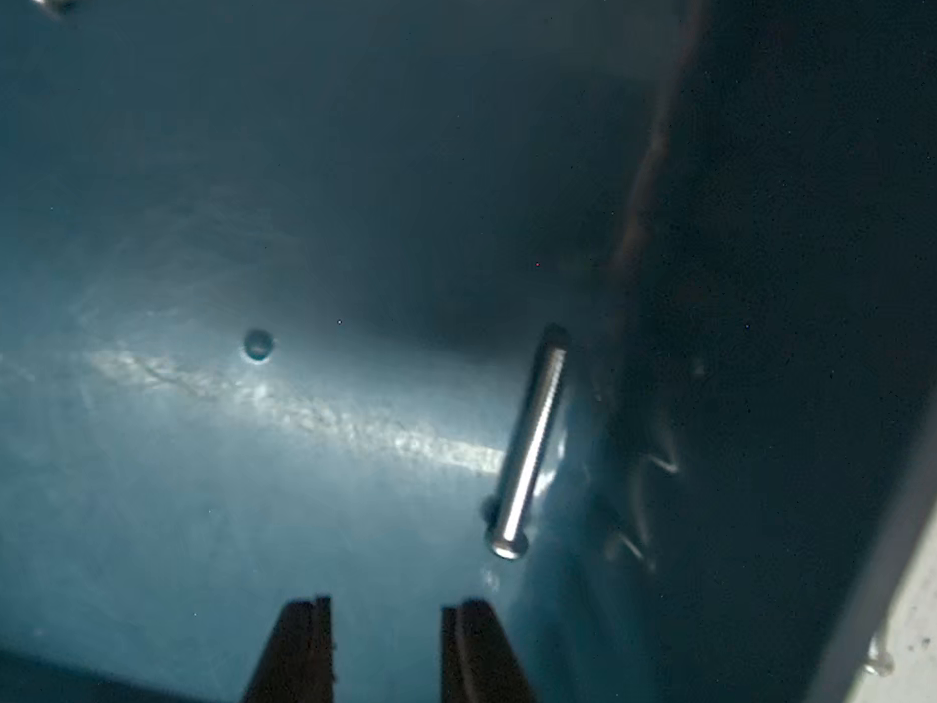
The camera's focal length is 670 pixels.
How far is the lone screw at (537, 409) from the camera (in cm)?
14.2
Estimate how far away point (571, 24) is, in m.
0.12
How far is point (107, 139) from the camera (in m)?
0.13
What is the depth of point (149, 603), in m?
0.15
